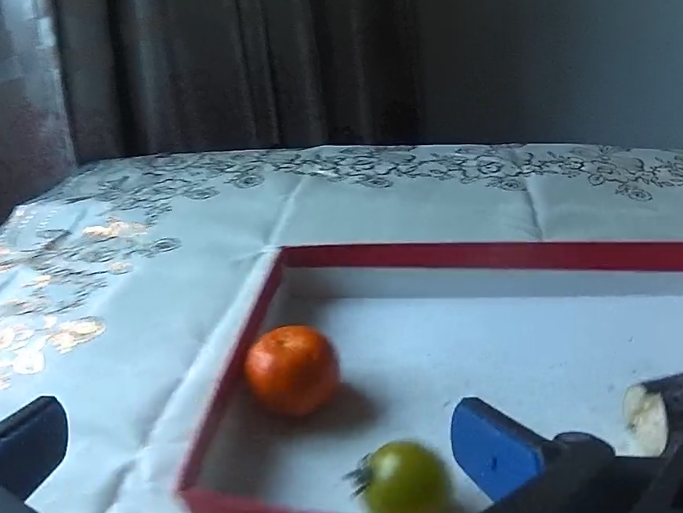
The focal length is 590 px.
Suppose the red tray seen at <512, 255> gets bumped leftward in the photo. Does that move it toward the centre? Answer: yes
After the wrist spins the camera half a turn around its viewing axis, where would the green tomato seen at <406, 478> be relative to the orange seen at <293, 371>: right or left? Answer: left
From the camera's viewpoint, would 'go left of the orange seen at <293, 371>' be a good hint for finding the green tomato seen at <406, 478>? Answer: no
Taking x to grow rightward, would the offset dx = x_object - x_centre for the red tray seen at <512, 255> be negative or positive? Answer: positive
